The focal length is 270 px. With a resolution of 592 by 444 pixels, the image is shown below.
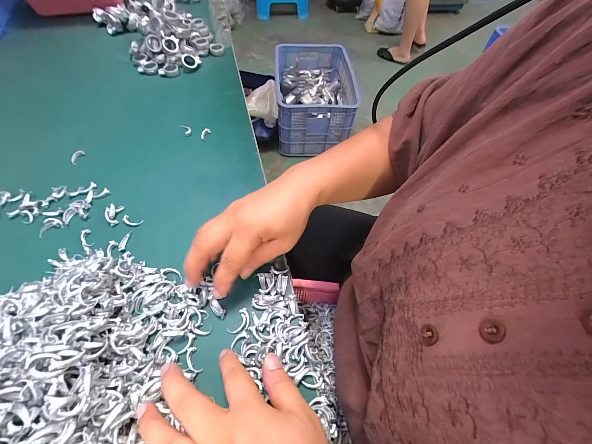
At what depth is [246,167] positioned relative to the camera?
1.233 ft

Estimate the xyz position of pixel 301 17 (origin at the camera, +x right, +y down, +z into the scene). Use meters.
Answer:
(0.047, -1.611, 2.168)

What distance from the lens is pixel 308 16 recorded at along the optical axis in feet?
7.097

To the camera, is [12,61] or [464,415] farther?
[12,61]

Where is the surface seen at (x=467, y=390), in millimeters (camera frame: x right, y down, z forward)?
(95, 94, 153)

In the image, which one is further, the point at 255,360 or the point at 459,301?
the point at 255,360

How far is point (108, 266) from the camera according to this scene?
0.903 ft

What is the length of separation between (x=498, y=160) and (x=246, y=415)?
0.773 feet

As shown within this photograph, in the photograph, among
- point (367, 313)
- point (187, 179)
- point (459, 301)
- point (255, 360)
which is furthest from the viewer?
point (187, 179)

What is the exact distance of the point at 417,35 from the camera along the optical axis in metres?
1.870

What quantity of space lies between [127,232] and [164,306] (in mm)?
108

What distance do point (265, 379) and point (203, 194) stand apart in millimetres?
231

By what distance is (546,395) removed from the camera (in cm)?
12.8

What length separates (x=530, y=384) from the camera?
13.4 centimetres

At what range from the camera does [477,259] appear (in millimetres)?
174

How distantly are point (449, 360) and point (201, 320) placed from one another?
0.208m

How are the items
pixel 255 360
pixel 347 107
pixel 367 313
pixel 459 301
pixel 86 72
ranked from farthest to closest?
pixel 347 107 → pixel 86 72 → pixel 367 313 → pixel 255 360 → pixel 459 301

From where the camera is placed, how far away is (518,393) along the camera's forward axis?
13.6 cm

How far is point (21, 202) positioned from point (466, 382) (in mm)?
471

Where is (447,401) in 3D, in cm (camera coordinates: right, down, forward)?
(8.9, 10.5, 16.1)

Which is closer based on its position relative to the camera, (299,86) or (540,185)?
(540,185)

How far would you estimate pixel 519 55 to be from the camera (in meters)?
0.181

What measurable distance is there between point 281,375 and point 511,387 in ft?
0.483
